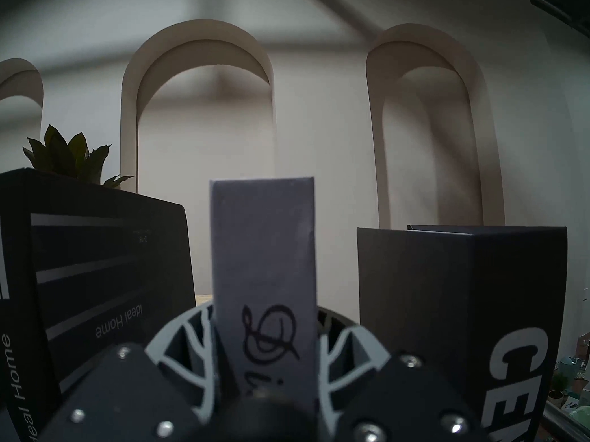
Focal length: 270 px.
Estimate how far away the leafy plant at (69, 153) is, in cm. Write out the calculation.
Physical span ≈ 32.4 cm
Endpoints: (29, 143), (104, 162)
Span in the image = √((104 − 29)² + (162 − 143)²) = 77 px
Distance = focal length × physical span ÷ span in the image = 270 × 32.4 ÷ 77 = 113.6 cm
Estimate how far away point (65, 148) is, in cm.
105.8
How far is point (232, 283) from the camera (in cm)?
8.9
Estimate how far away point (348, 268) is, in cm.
135.9
